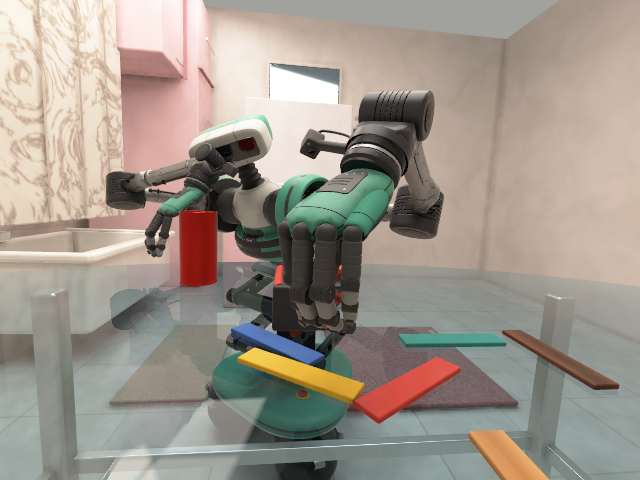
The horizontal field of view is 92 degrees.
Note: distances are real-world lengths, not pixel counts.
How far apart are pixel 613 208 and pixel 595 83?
1.049m

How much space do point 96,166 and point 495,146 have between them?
157.93 inches

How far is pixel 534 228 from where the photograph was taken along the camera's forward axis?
10.216 feet

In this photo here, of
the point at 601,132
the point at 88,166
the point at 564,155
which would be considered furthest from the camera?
the point at 564,155

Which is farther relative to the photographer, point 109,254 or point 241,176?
point 109,254

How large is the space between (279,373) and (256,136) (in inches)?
24.86

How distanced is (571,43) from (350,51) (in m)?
2.037

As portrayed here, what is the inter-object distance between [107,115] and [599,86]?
3765 millimetres

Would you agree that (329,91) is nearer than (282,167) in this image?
No

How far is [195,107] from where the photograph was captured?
9.398 feet

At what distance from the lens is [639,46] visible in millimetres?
2224

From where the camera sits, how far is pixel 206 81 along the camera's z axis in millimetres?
3108

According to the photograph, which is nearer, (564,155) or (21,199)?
(21,199)

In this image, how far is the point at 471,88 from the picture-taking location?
3625mm

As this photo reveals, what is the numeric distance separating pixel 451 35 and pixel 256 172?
12.340ft

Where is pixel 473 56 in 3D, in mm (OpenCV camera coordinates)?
(1767, -2112, 3581)

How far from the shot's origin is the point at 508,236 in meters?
3.472

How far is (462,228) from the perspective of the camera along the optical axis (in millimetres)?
3828

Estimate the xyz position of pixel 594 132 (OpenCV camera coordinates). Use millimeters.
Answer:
(2235, -875, 2532)

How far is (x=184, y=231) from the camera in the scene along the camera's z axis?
58.0 cm

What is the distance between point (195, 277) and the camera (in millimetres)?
588

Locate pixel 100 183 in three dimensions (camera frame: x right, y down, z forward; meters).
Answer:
(-1.510, -0.389, 2.140)

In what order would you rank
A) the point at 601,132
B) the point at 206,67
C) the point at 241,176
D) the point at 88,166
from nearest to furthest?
the point at 241,176, the point at 88,166, the point at 601,132, the point at 206,67
